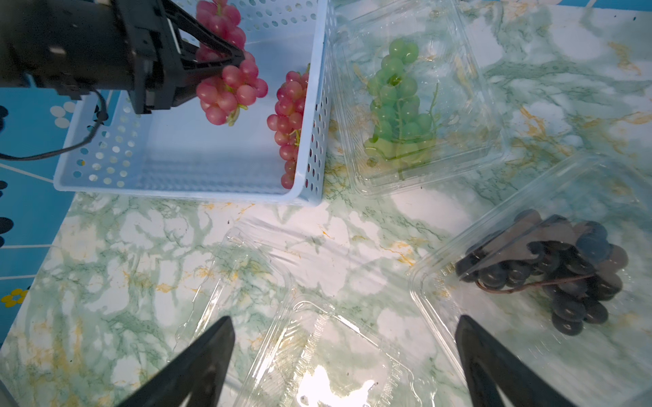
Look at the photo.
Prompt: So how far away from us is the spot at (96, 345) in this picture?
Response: 12.3 in

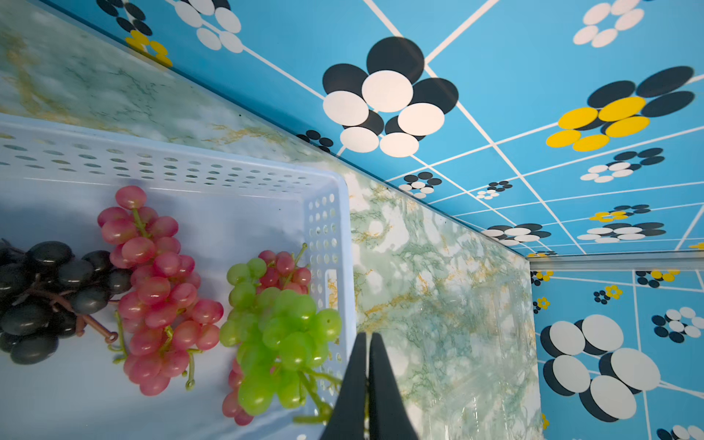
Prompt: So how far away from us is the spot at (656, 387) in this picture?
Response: 21.8 in

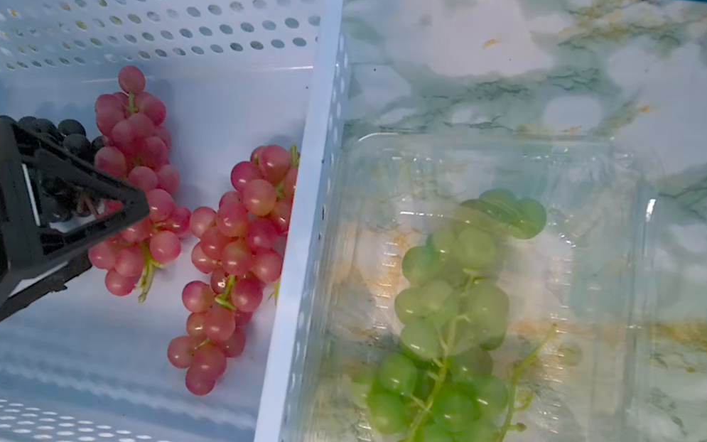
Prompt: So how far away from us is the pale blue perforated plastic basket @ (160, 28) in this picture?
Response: 12.2 in

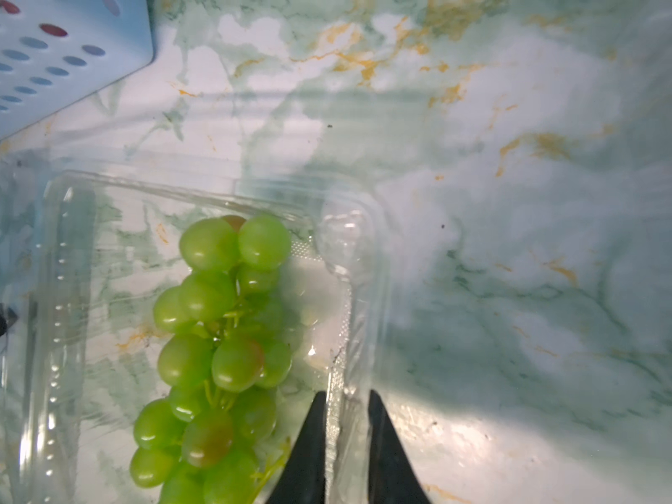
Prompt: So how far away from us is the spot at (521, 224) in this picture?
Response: 4.0 in

